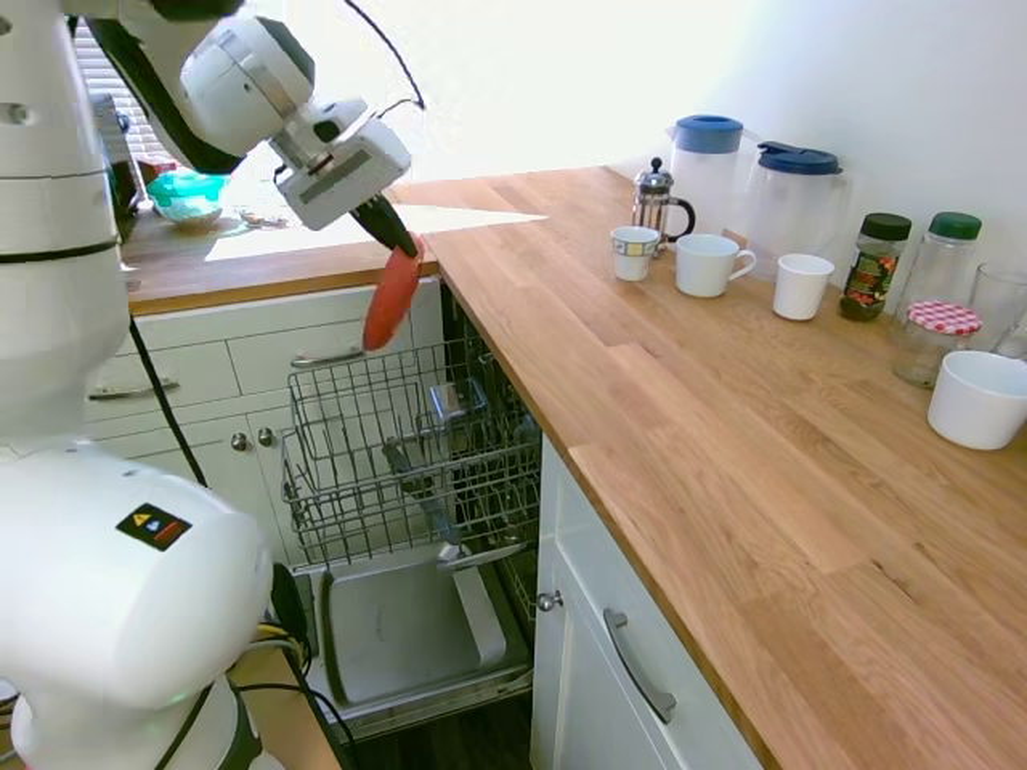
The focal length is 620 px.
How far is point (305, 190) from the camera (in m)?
0.832
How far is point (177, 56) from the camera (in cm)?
50.1
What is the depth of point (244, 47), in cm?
63.0
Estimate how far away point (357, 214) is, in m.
0.844
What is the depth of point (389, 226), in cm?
84.4
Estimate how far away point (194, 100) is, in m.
0.624
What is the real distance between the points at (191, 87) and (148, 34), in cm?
16.7
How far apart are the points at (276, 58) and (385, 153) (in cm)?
15.4
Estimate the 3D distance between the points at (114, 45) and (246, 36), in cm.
18.2
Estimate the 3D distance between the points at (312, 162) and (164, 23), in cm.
31.5
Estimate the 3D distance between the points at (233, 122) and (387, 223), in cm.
23.7
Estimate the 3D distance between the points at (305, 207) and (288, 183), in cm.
3.7
